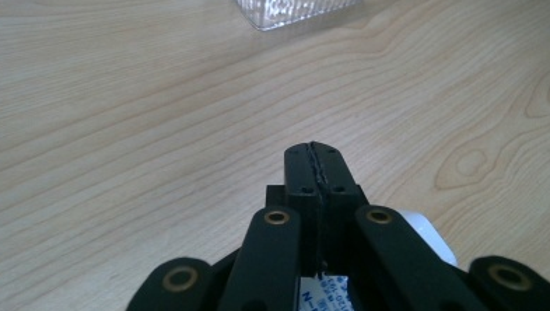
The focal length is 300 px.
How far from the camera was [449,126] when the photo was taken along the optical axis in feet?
0.618

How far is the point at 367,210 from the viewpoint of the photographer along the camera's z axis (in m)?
0.075

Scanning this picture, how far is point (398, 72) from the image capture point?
0.673 feet

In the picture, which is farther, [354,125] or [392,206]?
[354,125]

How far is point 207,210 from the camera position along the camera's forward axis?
0.145 metres

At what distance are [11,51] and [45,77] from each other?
30 mm

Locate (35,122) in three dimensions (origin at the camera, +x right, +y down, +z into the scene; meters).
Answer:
(-0.123, -0.017, 0.156)

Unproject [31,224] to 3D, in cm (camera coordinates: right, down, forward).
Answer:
(-10.7, 3.0, 13.3)

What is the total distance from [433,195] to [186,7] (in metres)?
0.198

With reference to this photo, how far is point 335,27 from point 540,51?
0.553ft

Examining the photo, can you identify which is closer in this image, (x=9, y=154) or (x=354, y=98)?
(x=9, y=154)

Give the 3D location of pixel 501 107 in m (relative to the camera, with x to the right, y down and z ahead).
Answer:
(0.153, -0.033, 0.202)

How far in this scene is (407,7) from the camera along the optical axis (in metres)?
0.241

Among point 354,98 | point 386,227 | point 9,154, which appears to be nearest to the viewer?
point 386,227

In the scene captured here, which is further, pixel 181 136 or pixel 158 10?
pixel 158 10

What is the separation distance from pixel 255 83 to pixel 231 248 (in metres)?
0.099

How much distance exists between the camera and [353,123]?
0.180 metres

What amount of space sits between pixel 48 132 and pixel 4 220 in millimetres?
46

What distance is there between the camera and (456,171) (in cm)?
17.3

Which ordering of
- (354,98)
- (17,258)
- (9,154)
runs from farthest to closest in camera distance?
(354,98), (9,154), (17,258)

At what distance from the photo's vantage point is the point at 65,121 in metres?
0.158

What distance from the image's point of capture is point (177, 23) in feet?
0.662

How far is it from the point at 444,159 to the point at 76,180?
7.75 inches
